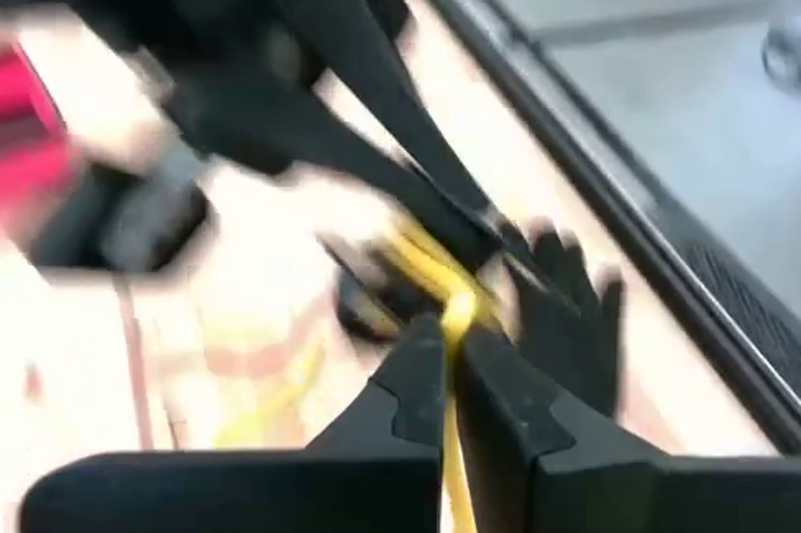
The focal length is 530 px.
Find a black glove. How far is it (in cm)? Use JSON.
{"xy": [570, 322], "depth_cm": 35.3}
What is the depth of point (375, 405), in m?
0.068
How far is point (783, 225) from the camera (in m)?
1.566
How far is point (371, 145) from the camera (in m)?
0.137
